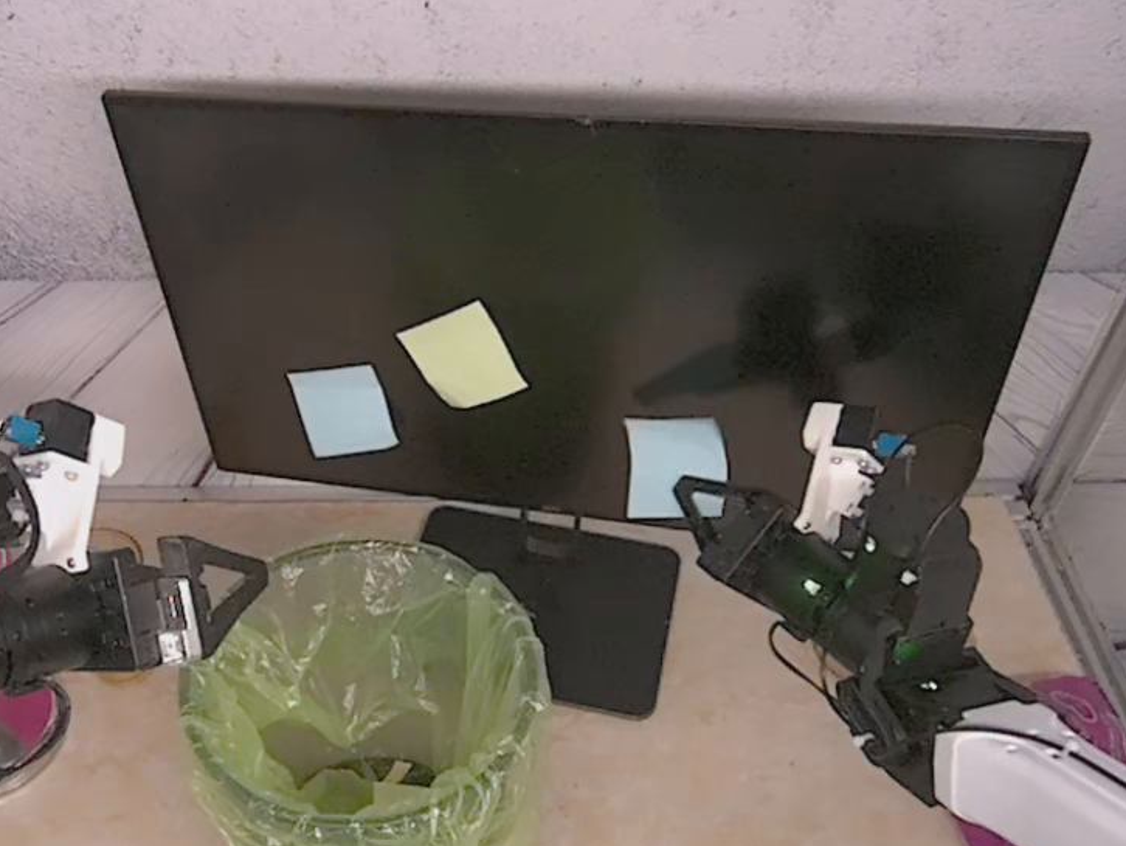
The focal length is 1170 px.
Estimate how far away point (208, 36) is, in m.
0.917
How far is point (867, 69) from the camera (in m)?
0.934
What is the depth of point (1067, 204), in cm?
67.6
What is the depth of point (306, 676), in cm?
84.6
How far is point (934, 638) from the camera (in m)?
0.677
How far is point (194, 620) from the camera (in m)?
0.612
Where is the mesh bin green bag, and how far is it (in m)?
(363, 714), 0.892 m
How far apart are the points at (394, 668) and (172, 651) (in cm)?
28.1
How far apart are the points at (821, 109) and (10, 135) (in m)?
0.668
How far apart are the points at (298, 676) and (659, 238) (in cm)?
54.4
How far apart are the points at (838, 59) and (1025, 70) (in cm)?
15.1
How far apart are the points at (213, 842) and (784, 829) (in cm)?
50.9
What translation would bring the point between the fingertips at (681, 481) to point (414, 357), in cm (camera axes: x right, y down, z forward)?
-19.2, -9.8, 4.5
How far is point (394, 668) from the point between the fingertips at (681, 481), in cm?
25.0
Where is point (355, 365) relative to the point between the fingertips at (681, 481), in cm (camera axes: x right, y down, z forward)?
-23.8, -9.5, 6.4
